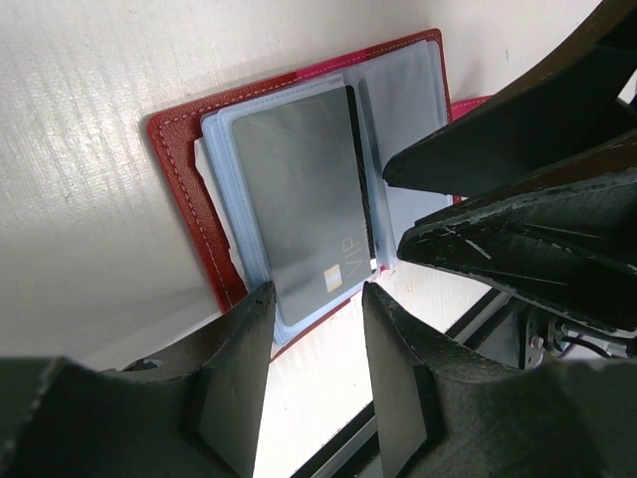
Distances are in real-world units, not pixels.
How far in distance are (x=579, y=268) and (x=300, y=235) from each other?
0.321ft

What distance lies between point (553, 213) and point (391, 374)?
7.1cm

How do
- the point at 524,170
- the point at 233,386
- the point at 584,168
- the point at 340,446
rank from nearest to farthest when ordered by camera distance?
the point at 233,386 < the point at 584,168 < the point at 524,170 < the point at 340,446

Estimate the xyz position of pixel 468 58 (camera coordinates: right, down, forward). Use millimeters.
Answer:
(85, -108, 224)

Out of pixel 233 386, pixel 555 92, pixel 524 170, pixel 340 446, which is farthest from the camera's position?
pixel 340 446

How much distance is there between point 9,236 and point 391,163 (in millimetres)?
133

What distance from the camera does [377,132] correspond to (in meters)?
0.172

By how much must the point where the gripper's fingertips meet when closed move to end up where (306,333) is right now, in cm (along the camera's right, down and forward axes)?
(-0.5, 2.2, 2.7)

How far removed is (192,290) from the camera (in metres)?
0.134

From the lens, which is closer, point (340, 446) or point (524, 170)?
point (524, 170)

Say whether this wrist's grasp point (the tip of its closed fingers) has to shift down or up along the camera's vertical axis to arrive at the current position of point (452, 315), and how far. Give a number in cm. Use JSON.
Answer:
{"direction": "down", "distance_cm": 3.2}

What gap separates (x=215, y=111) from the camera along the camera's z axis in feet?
0.410

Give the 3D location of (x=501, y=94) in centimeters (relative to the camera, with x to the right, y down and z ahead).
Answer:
(7.1, -5.9, 15.2)

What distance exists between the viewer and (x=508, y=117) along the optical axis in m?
0.149

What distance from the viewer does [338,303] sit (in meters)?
0.177

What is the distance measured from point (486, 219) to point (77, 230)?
0.391 ft

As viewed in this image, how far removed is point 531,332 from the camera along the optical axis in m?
0.370

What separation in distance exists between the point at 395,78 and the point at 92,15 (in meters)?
0.120

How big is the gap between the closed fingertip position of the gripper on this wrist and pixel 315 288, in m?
0.014

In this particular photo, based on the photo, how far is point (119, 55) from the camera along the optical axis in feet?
0.349

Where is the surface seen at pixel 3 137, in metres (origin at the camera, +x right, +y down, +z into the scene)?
(-0.077, -0.026, 0.093)

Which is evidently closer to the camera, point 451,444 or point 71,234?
point 451,444

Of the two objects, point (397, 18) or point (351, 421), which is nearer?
point (397, 18)

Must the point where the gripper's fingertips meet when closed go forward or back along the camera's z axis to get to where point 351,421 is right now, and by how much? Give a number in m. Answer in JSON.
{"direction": "forward", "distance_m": 0.066}

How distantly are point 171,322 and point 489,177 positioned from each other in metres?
0.138

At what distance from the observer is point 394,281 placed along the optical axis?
0.216 meters

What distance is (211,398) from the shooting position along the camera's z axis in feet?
0.230
